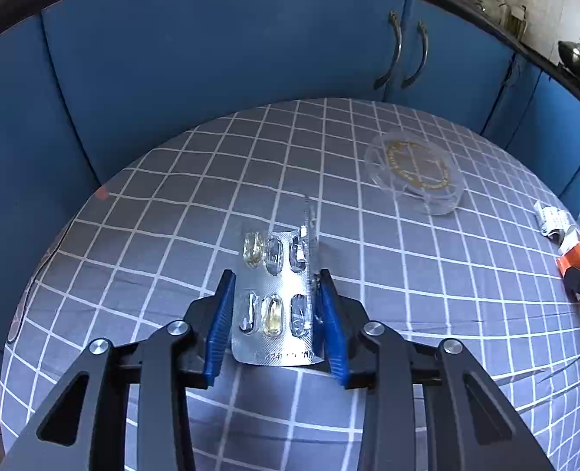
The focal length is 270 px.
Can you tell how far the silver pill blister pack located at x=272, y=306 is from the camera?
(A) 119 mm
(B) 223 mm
(A) 119 mm
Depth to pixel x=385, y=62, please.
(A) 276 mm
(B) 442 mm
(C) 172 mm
(A) 276 mm
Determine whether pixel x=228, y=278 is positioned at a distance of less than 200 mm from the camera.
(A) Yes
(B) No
(A) Yes
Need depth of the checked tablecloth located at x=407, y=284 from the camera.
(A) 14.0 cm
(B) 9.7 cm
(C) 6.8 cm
(A) 14.0 cm
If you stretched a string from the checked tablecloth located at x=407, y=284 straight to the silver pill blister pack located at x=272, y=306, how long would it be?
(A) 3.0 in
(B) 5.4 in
(A) 3.0 in
